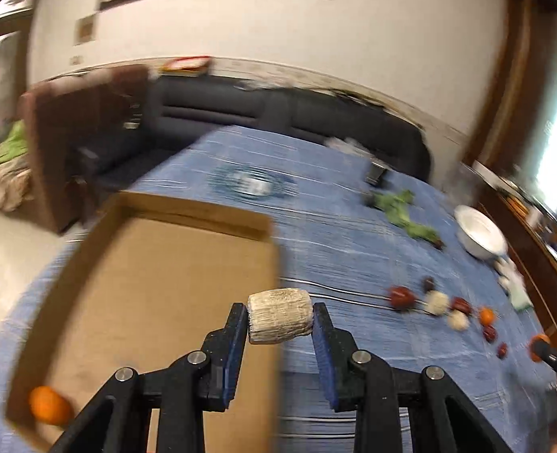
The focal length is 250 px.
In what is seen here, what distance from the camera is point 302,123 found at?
1.274 meters

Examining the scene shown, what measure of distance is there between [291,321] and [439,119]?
70.25 inches

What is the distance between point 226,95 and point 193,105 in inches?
8.30

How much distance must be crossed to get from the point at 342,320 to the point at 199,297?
6.00 inches

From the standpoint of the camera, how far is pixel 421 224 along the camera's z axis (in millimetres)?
471

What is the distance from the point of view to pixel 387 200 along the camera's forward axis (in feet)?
1.600

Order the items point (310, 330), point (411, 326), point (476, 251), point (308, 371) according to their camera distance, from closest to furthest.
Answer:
point (310, 330), point (308, 371), point (411, 326), point (476, 251)

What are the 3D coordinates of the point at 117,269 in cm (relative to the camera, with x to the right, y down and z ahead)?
(-17.5, 4.3, 22.4)

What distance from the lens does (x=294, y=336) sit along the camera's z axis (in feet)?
0.352

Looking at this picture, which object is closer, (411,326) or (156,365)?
(156,365)

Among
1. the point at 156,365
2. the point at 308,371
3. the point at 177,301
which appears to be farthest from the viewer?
the point at 177,301

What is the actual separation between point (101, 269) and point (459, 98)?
1.951m

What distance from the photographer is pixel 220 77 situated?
133.1 centimetres

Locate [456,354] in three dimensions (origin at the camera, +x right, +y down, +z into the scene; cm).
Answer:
(23.0, 15.8, 22.3)

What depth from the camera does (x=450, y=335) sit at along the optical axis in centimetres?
24.8

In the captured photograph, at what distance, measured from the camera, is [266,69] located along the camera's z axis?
1362 millimetres

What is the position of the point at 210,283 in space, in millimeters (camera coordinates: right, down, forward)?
(-71, 58, 245)

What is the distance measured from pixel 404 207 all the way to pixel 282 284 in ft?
1.262

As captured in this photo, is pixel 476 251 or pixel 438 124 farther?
pixel 438 124

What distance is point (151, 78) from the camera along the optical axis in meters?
1.428

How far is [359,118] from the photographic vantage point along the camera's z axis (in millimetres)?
1249

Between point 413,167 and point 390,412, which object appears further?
point 413,167

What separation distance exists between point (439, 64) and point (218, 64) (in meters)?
1.467
